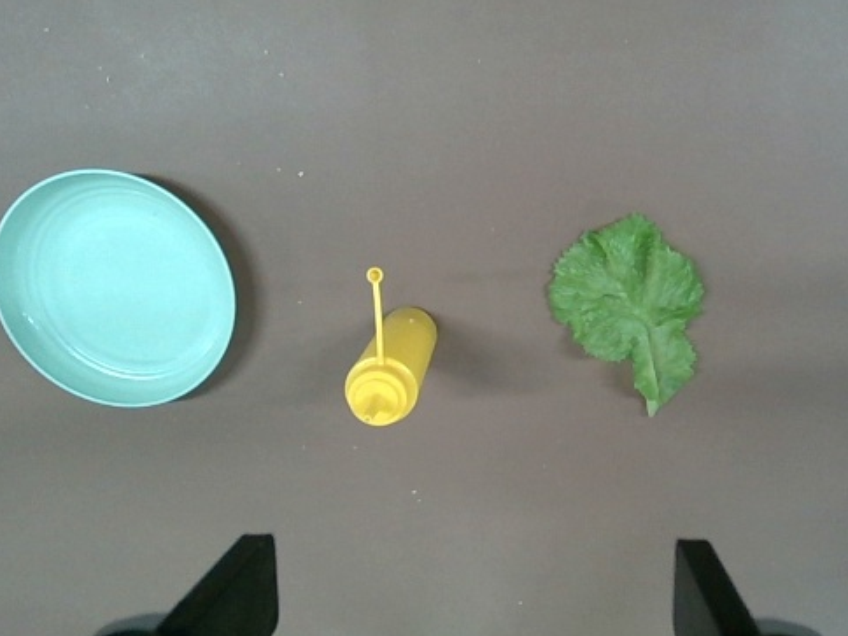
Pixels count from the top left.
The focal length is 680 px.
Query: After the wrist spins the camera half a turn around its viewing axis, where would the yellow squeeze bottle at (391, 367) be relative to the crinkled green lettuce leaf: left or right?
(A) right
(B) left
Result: (A)
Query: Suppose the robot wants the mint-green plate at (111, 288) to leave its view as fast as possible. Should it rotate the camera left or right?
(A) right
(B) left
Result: (A)
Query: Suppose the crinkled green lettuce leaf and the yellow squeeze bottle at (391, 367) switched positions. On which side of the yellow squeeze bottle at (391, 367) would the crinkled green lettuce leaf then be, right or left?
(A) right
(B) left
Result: (B)
